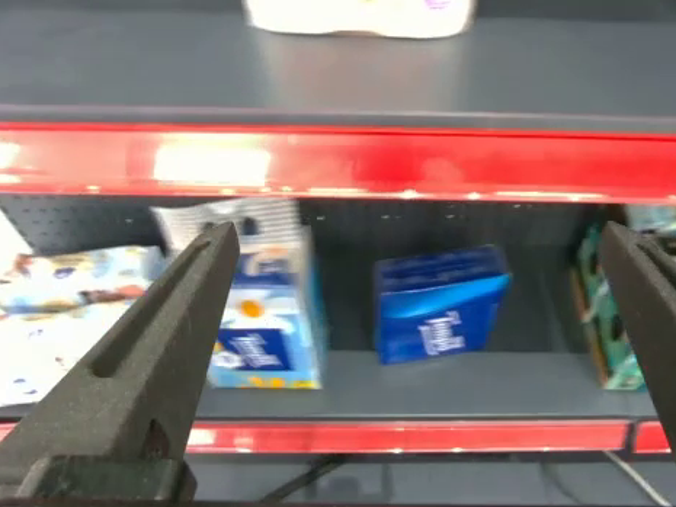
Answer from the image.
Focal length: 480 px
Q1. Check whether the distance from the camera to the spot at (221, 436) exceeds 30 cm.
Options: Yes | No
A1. Yes

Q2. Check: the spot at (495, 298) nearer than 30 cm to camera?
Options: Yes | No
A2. No

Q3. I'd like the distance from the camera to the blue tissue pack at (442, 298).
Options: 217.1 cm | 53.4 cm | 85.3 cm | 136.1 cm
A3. 53.4 cm

